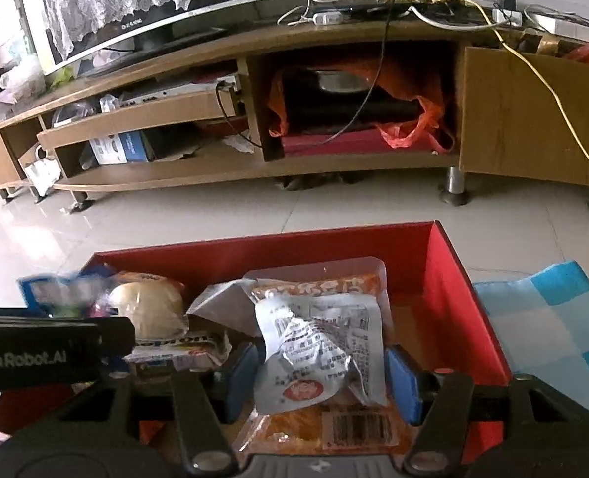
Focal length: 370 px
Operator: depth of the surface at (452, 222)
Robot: 71.4 centimetres.
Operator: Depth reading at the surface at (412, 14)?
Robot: 58.3 centimetres.
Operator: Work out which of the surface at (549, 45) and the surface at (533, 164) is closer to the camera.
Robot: The surface at (549, 45).
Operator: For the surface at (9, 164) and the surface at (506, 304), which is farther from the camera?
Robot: The surface at (9, 164).
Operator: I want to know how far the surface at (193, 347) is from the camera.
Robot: 21.9 centimetres.
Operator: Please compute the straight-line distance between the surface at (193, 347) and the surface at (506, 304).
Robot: 23.7 centimetres.
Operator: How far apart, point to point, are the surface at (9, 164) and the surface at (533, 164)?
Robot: 165.9 centimetres.
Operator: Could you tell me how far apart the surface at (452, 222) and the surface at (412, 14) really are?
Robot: 42.9 centimetres.
